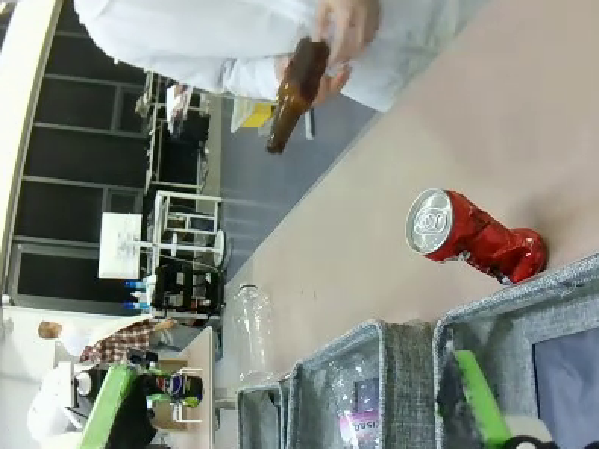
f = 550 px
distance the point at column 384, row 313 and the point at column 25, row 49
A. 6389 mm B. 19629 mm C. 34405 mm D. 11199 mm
A.
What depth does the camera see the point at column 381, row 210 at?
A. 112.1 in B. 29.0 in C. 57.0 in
B.
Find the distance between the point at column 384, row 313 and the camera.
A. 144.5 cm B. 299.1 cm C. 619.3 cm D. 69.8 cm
D.
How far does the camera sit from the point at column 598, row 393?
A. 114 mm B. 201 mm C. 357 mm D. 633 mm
C.
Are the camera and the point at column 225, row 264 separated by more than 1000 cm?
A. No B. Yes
A.
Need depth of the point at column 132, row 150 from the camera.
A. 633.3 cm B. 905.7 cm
A.
